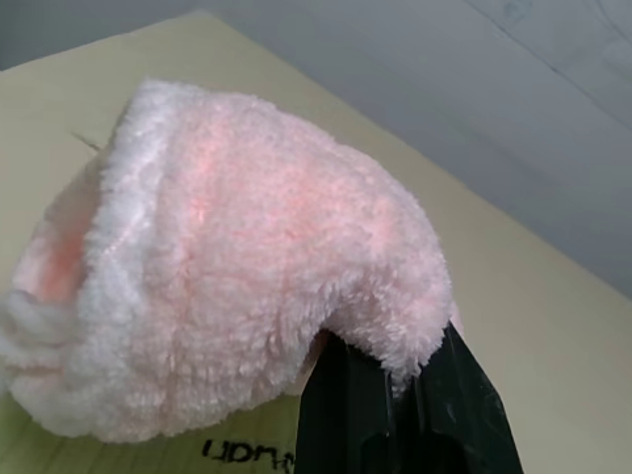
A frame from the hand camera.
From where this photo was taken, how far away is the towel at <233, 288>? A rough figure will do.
8 centimeters
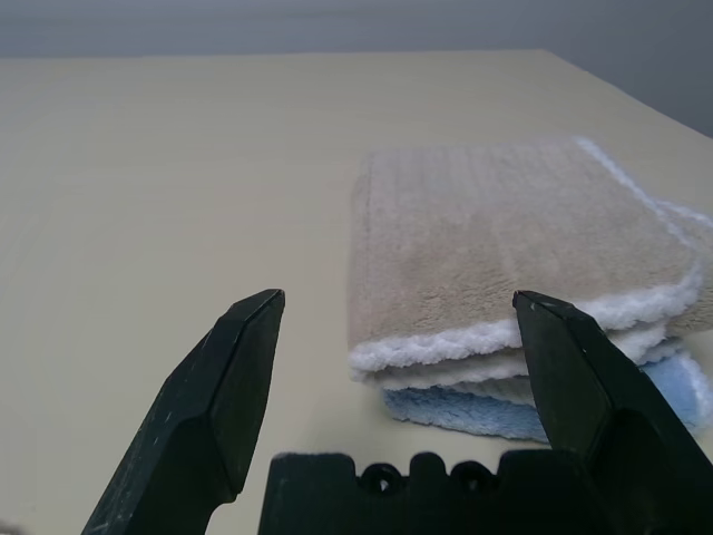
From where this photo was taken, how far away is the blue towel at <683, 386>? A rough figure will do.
17 centimeters
